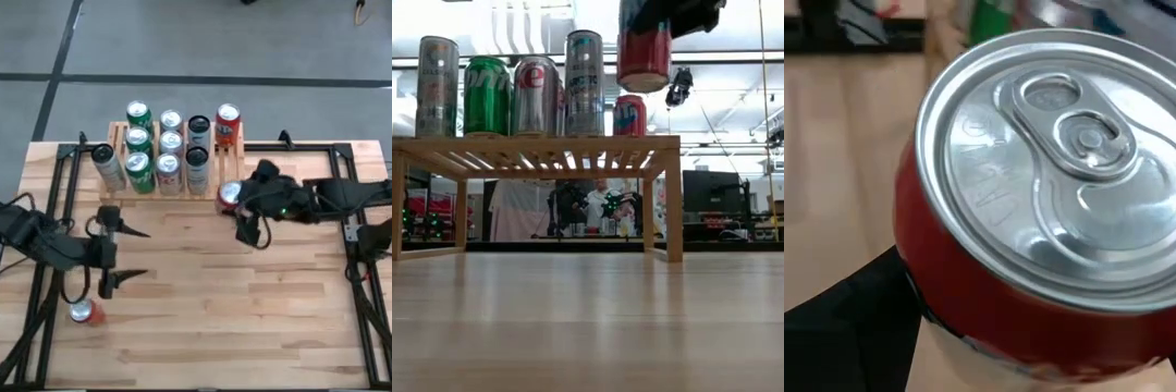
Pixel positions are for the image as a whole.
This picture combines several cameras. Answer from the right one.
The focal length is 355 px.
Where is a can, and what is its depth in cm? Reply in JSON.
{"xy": [1078, 218], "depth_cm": 6.2}
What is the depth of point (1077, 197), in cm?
6.4
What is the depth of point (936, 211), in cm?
6.0
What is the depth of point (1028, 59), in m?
0.079
